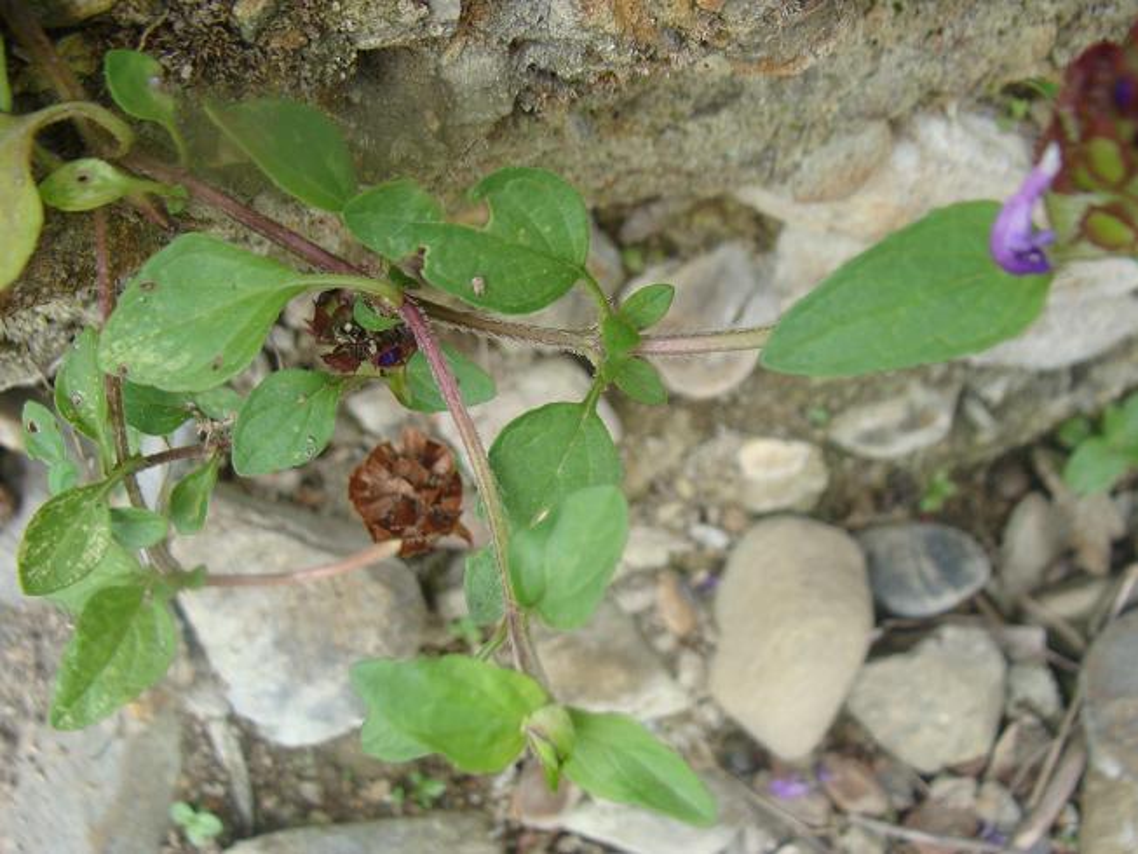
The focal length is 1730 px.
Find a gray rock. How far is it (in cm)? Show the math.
Position in the image: (295, 619)
Opposite edges: (216, 494), (359, 720)
Size in pixels = √((359 − 216)² + (720 − 494)²) = 267 px
Physical size ≈ 4.6 cm
Depth = focal length × physical size / size in pixels = 1730 × 4.6 / 267 = 29.8 cm
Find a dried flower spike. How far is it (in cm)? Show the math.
Position in the image: (410, 494)
Opposite edges: (382, 443), (434, 542)
Size in pixels = √((434 − 382)² + (542 − 443)²) = 112 px
Physical size ≈ 1.7 cm
Depth = focal length × physical size / size in pixels = 1730 × 1.7 / 112 = 26.3 cm
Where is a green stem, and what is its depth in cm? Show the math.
Position in the image: (704, 342)
Opposite edges: (633, 349), (769, 337)
Size in pixels = √((769 − 633)² + (349 − 337)²) = 137 px
Physical size ≈ 1.8 cm
Depth = focal length × physical size / size in pixels = 1730 × 1.8 / 137 = 22.7 cm
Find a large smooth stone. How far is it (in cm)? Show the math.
Position in the image: (790, 631)
Opposite edges: (776, 752), (804, 520)
Size in pixels = √((804 − 776)² + (752 − 520)²) = 234 px
Physical size ≈ 4.4 cm
Depth = focal length × physical size / size in pixels = 1730 × 4.4 / 234 = 32.5 cm
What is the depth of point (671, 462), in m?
0.333
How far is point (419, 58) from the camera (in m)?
0.246
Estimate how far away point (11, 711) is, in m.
0.279
